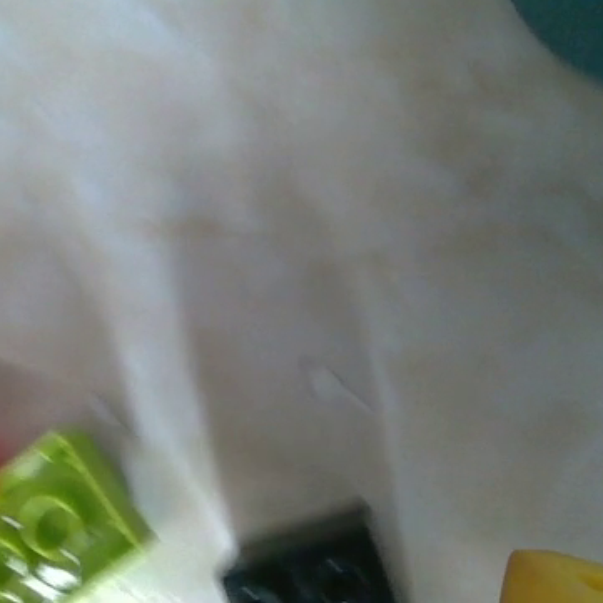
<question>Sliding the lime green brick at x=57, y=521 straight sideways out of the frame, which way is the longer trip, right or left?</question>
<answer>right</answer>
<question>Is the strip of image to the left of the lime green brick at x=57, y=521 narrower than the strip to its right?</question>
<answer>yes</answer>
